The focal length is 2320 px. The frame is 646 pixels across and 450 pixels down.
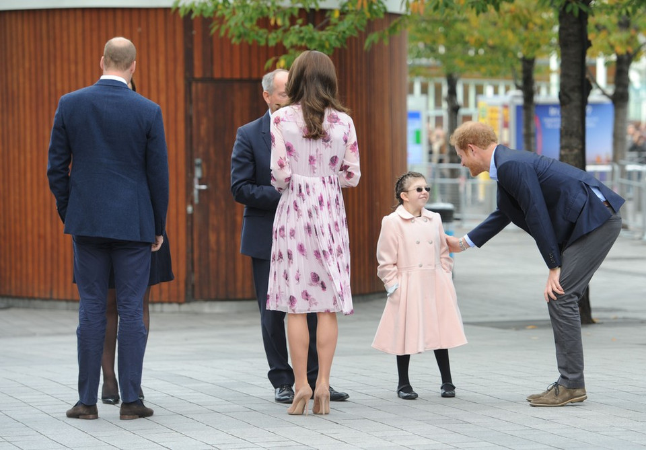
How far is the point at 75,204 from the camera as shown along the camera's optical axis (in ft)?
38.9

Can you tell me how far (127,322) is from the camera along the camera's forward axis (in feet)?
39.5

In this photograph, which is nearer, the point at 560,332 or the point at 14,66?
the point at 560,332

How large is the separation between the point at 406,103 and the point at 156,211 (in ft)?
49.8

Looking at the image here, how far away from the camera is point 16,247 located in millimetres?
24687

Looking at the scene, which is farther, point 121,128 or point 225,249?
point 225,249

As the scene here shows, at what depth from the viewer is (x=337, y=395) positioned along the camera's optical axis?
1322 centimetres

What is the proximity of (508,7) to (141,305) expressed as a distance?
16.9 m

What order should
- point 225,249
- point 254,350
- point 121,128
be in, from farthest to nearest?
point 225,249
point 254,350
point 121,128

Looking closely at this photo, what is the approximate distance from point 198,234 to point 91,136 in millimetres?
11966

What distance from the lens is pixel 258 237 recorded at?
13.2 meters

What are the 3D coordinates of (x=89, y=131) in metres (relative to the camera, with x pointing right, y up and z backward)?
(-1.18, 0.48, -11.81)

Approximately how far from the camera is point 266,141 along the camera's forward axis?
13305 millimetres

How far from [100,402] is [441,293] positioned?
6.79ft

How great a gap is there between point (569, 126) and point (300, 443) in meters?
10.9

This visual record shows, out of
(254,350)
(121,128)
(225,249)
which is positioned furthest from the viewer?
(225,249)

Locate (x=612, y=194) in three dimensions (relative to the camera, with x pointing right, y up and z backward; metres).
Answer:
(1.60, 0.17, -12.87)

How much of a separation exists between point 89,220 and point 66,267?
1246 cm

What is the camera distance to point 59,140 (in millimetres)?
11859

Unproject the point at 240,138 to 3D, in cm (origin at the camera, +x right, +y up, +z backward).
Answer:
(-47, 49, -1334)

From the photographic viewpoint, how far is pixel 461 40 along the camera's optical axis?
168 ft

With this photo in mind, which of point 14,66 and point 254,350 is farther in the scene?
point 14,66

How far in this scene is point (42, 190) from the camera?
24.2 meters
